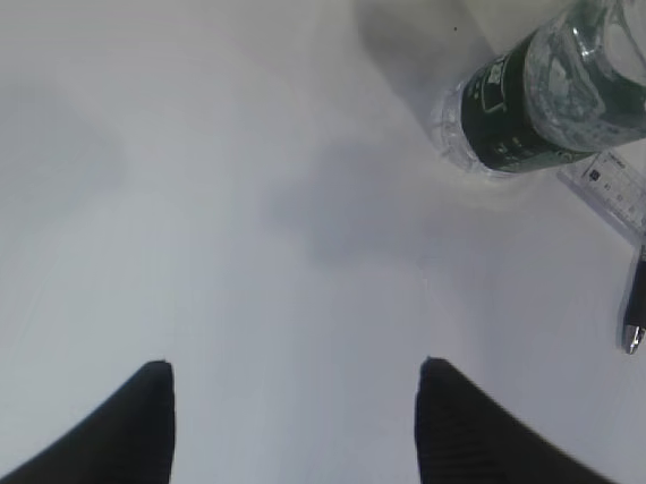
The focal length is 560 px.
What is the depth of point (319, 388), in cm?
29.5
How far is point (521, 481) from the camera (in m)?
0.075
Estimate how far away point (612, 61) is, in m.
0.190
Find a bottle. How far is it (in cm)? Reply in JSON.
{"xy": [563, 99], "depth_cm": 21.3}
